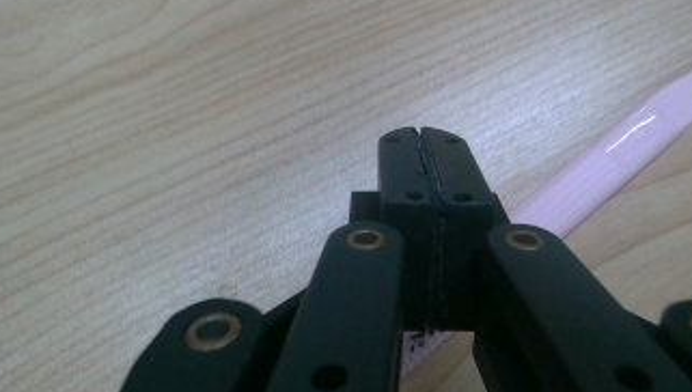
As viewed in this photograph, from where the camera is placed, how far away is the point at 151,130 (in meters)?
0.127

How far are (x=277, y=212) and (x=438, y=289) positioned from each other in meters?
0.052

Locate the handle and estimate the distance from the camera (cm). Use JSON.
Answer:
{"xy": [630, 136], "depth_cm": 11.9}

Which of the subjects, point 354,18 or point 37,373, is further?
point 354,18

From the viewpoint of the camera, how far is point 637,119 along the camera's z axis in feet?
0.393

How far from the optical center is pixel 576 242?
112mm

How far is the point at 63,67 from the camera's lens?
0.133 meters

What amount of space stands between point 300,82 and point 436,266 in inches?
2.75

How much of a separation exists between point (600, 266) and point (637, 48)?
0.065 meters

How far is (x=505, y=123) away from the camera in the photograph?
0.122 meters

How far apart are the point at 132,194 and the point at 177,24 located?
50 millimetres

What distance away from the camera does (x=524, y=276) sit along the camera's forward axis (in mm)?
66

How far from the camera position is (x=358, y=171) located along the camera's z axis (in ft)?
0.396

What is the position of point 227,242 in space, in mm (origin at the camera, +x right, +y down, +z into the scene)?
(-28, 11, 118)

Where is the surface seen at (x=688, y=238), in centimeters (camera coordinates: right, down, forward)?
(8.7, 1.1, 11.1)

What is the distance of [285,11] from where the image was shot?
5.28 inches
